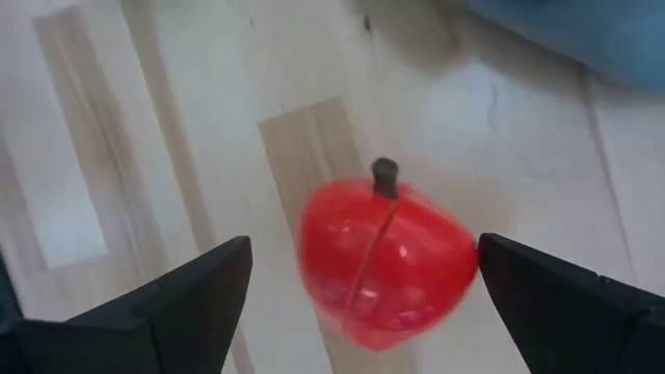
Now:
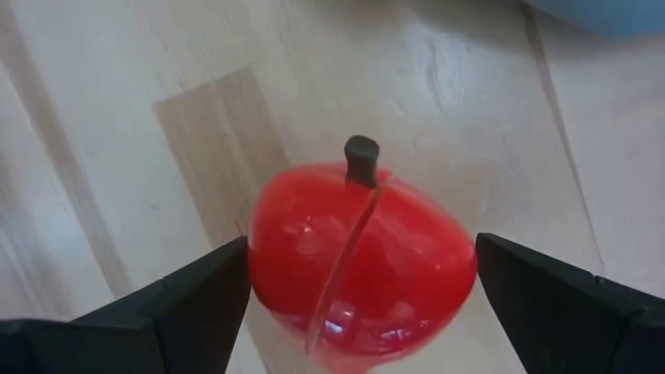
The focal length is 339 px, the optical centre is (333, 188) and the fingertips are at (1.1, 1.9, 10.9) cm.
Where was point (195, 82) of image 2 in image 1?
[294, 105]
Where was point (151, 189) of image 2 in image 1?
[247, 189]
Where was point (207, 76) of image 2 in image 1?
[304, 101]
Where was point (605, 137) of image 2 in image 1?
[643, 175]
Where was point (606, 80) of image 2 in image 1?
[646, 126]
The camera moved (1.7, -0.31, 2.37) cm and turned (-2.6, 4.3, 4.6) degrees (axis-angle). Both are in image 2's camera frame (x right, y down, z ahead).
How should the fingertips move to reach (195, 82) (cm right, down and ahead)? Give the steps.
In image 1: (294, 105)
Lens distortion: small
Without the rotation = (294, 105) rotated by (2.6, -4.3, -4.6) degrees = (260, 92)
Shift in x = 260 - 195 = 65 px
Pixels from centre = 260 - 333 = -73 px
Depth = (focal length · move right - pixels from centre · move ahead) / shift = (339 · 1.7 - (-73) · 2.37) / 65 = (576.3 - (-173.01)) / 65 = 749.31 / 65 = 11.5 cm
Right of the camera = (x - centre x) · depth / focal length = (195 - 333) · 11.5 / 339 = -4.7 cm
Down from the camera = (y - centre y) · depth / focal length = (82 - 188) · 11.5 / 339 = -3.6 cm
Offset = (right, down, depth) - fingertips = (-4.7, -3.6, 11.5) - (1.1, 1.9, 10.9) = (-5.8, -5.5, 0.6) cm
Is that point where the fingertips would close? no
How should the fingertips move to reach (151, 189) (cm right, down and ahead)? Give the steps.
In image 1: (247, 189)
Lens distortion: small
Without the rotation = (247, 189) rotated by (2.6, -4.3, -4.6) degrees = (219, 182)
Shift in x = 219 - 151 = 68 px
Pixels from centre = 219 - 333 = -114 px
Depth = (focal length · move right - pixels from centre · move ahead) / shift = (339 · 1.7 - (-114) · 2.37) / 68 = (576.3 - (-270.18)) / 68 = 846.48 / 68 = 12.4 cm
Right of the camera = (x - centre x) · depth / focal length = (151 - 333) · 12.4 / 339 = -6.7 cm
Down from the camera = (y - centre y) · depth / focal length = (189 - 188) · 12.4 / 339 = 0.0 cm
Offset = (right, down, depth) - fingertips = (-6.7, 0.0, 12.4) - (1.1, 1.9, 10.9) = (-7.8, -1.9, 1.5) cm
Is that point where the fingertips would close? no
